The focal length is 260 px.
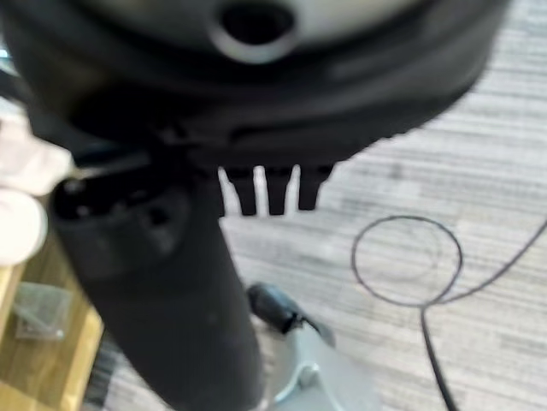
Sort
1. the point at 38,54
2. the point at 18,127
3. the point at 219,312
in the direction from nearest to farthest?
the point at 38,54, the point at 219,312, the point at 18,127

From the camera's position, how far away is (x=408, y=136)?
0.522m

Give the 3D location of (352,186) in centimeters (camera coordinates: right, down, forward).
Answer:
(16.5, -5.7, 53.1)

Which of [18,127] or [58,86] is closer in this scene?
[58,86]

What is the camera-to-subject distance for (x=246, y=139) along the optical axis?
6.2 cm

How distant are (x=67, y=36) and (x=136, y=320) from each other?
70mm

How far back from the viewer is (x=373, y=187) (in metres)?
0.520

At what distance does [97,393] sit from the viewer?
1.834 ft

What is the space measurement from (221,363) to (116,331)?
40mm

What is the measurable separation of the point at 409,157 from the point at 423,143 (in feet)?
0.123

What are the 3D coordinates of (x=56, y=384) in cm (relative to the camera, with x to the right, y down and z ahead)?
(-40.9, 32.3, 48.0)

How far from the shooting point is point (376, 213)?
1.670 feet

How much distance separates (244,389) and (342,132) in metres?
0.115

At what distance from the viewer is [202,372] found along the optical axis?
9.4 centimetres

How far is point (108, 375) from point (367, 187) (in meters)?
0.691

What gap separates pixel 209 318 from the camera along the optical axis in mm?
85

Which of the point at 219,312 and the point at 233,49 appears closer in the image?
the point at 233,49

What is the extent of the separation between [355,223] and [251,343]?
442 millimetres

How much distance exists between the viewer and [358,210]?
518mm

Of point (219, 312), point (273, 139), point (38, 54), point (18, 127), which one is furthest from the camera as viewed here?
point (18, 127)

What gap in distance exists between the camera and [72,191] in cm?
6.8

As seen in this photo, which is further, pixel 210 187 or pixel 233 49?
pixel 210 187

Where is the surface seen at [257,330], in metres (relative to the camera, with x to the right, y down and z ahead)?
(-0.030, 0.235, 0.520)
